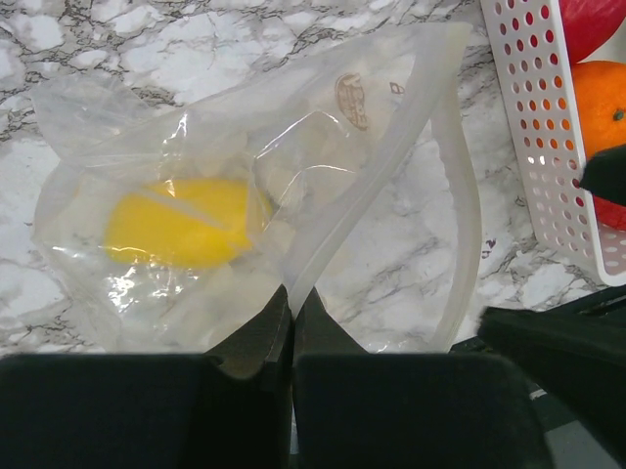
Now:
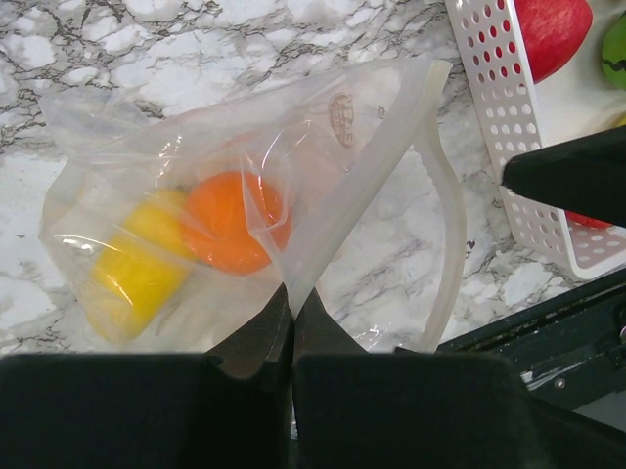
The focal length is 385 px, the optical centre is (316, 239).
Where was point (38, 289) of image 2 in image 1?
[46, 278]
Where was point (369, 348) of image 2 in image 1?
[383, 347]
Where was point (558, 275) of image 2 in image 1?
[581, 277]
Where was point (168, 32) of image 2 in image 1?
[181, 14]
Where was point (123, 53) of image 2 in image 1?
[134, 35]
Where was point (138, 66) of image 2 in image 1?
[149, 50]
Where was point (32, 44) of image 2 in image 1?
[40, 24]
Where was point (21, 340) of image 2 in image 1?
[29, 328]
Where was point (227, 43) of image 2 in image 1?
[242, 26]
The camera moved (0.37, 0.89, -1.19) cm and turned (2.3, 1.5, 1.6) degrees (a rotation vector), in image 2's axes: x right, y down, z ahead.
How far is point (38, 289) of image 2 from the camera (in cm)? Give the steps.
Match in image 1: (46, 278)
Lens distortion: small
With the camera's turn undone = (46, 278) rotated by (-2.3, -1.5, -1.6) degrees = (31, 302)
Shift in y = 302 - 289 = 13 px
Pixels from centre = 302 - 239 = 63 px
Depth = (focal length × move down - pixels from centre × move ahead) / shift = (385 × 0.89 - 63 × (-1.19)) / 13 = (342.65 - (-74.97)) / 13 = 417.62 / 13 = 32.1 cm
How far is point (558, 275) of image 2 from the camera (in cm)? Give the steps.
Match in image 1: (581, 277)
Lens distortion: small
With the camera's turn undone = (581, 277) rotated by (-2.3, -1.5, -1.6) degrees = (569, 285)
Shift in x = 569 - 558 = 11 px
Pixels from centre = 569 - 316 = 253 px
Depth = (focal length × move right - pixels from centre × move ahead) / shift = (385 × 0.37 - 253 × (-1.19)) / 11 = (142.45 - (-301.07)) / 11 = 443.52 / 11 = 40.3 cm
